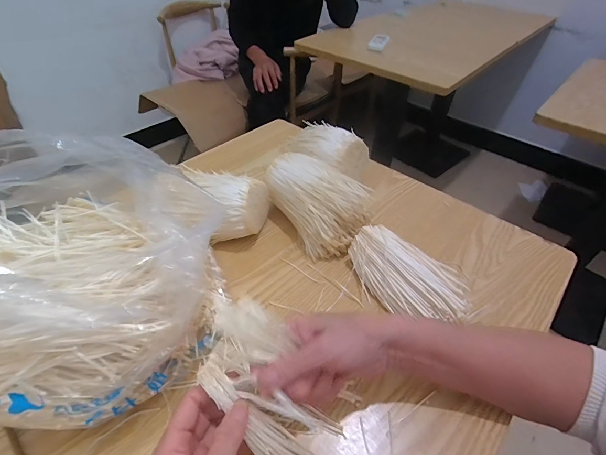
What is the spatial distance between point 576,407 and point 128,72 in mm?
2373

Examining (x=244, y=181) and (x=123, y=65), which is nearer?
(x=244, y=181)

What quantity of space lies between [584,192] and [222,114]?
6.616 feet

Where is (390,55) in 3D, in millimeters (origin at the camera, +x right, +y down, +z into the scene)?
(365, -716, 1348)

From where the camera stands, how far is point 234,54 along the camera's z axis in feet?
6.15

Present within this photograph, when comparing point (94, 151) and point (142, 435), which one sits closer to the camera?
point (142, 435)

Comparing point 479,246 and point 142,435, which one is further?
point 479,246

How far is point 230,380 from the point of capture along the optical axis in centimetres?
26.7

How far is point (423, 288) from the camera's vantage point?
36.3 centimetres

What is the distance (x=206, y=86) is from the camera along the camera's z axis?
61.45 inches

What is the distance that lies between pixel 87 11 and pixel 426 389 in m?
2.39

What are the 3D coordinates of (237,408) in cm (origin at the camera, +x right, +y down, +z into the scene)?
(-5.2, 14.5, 25.9)

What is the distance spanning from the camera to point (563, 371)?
0.27 meters

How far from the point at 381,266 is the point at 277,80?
3.744ft

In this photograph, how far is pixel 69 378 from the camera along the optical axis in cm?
26.3

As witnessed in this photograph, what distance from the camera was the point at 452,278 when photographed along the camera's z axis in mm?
389

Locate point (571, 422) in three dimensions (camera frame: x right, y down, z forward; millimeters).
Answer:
(236, 171, 285)

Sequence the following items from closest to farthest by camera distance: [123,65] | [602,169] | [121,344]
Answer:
[121,344]
[602,169]
[123,65]

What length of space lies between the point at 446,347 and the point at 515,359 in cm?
5.6

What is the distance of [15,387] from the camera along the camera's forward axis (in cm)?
24.0

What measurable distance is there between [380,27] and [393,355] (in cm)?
141.6

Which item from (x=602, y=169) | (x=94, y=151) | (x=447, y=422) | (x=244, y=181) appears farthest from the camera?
(x=602, y=169)

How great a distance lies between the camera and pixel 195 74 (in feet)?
5.71
